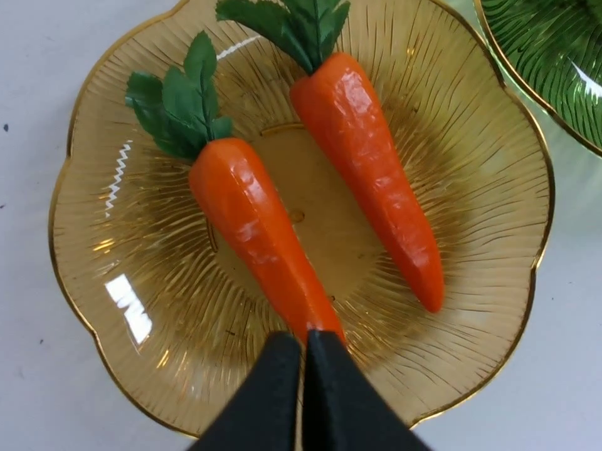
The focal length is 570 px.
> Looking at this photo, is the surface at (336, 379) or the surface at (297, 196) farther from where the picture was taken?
The surface at (297, 196).
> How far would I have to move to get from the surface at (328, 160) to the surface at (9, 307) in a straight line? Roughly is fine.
204 mm.
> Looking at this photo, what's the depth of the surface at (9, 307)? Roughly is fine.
327 mm.
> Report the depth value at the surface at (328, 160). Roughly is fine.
319 mm.
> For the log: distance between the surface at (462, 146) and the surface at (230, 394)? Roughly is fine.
179 mm.
